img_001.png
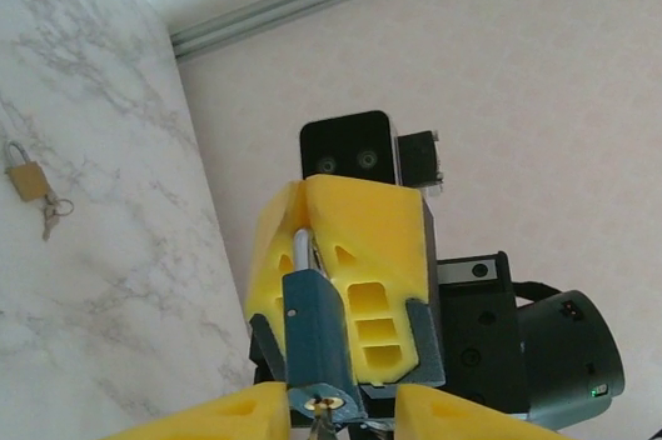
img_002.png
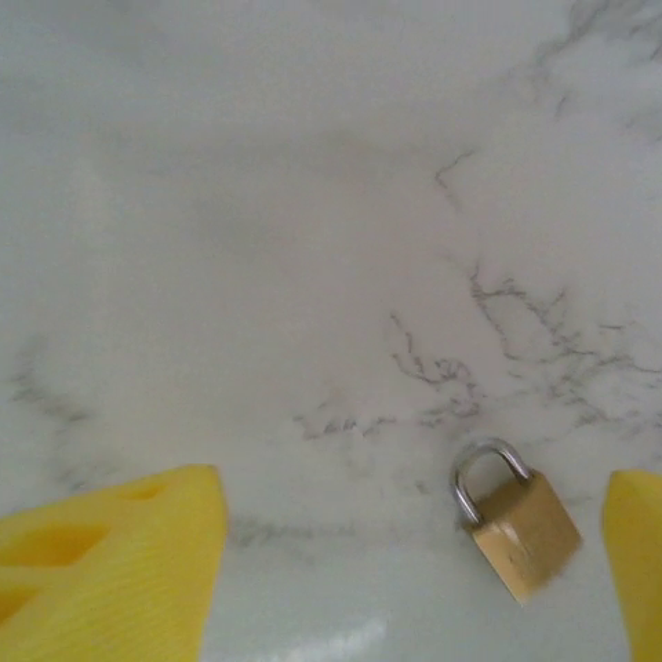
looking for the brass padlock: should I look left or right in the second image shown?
Right.
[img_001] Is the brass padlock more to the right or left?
Left.
